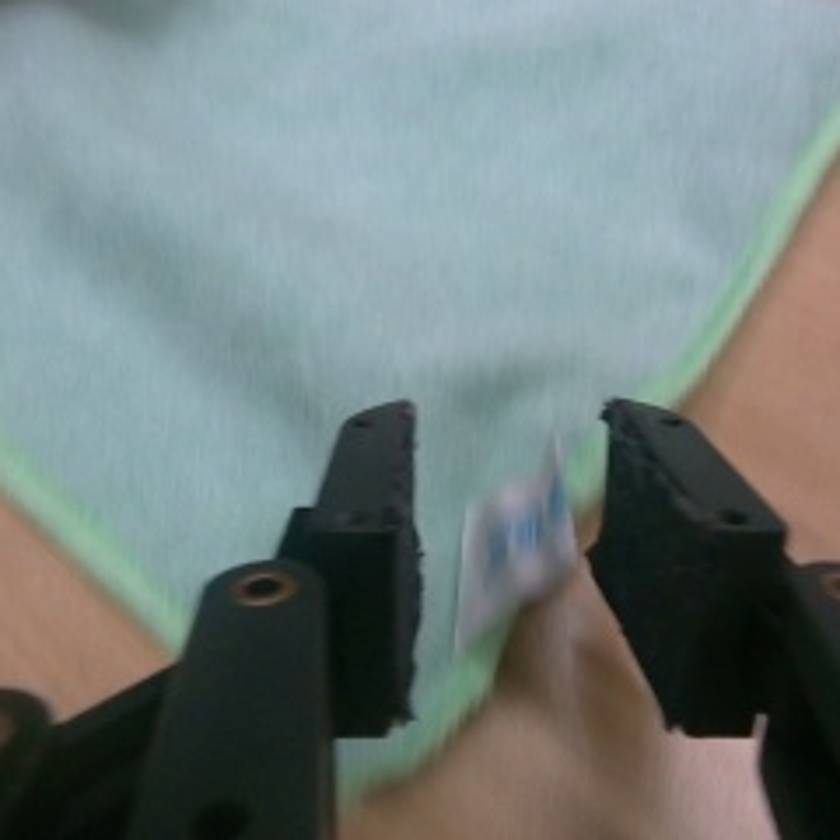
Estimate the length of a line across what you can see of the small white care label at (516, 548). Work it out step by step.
Actual span: about 1.9 cm
Opposite edges: (478, 506), (552, 589)
Apparent span = sqrt((552 - 478)^2 + (589 - 506)^2) = 111 px
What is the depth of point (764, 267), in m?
0.160
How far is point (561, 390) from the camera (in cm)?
14.7
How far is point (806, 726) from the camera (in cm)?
6.4
